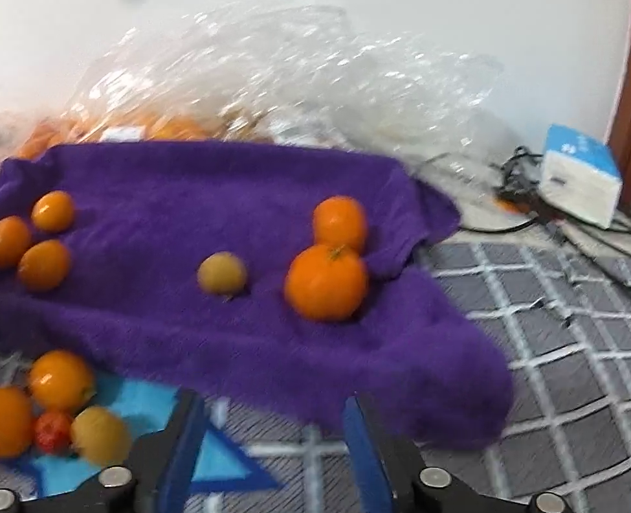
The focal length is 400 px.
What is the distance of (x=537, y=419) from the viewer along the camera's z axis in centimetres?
17.3

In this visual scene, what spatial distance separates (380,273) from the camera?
23.1 cm

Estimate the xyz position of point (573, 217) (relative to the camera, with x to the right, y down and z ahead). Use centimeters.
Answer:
(26.6, -4.7, 34.9)

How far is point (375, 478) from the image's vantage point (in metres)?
0.08

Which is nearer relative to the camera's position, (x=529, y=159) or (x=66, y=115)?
(x=66, y=115)

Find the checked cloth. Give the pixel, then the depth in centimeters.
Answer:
(558, 326), 21.6 centimeters

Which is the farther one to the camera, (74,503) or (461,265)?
(461,265)

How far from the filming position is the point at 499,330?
0.22m

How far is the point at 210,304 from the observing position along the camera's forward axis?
221 mm

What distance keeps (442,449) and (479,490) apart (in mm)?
27

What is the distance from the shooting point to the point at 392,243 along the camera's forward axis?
0.24m

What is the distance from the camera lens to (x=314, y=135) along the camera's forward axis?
0.34m

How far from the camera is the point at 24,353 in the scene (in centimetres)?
18.0

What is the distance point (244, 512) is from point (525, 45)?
54.1cm

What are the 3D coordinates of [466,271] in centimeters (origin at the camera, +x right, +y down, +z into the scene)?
(10.4, 0.8, 26.1)

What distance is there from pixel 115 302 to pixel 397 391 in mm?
167

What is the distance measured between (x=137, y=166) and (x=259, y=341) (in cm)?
24.5

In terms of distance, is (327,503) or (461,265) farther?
(461,265)
